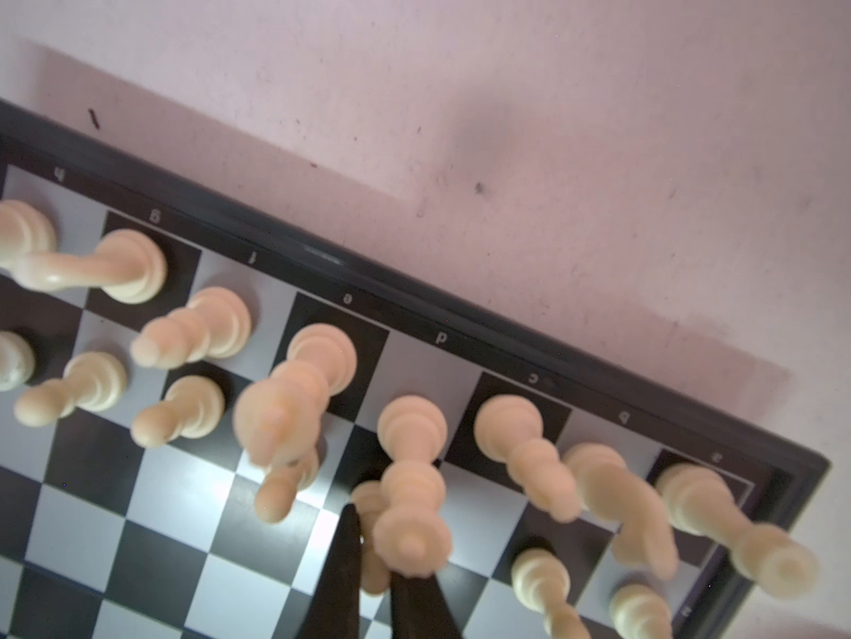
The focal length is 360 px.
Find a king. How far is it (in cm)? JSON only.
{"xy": [286, 409], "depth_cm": 5.6}
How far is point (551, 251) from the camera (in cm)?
11.2
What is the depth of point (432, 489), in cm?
6.9
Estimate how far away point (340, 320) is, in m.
0.098
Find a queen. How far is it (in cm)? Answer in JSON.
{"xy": [411, 498], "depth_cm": 6.6}
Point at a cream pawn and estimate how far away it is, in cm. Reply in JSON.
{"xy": [368, 501], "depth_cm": 9.2}
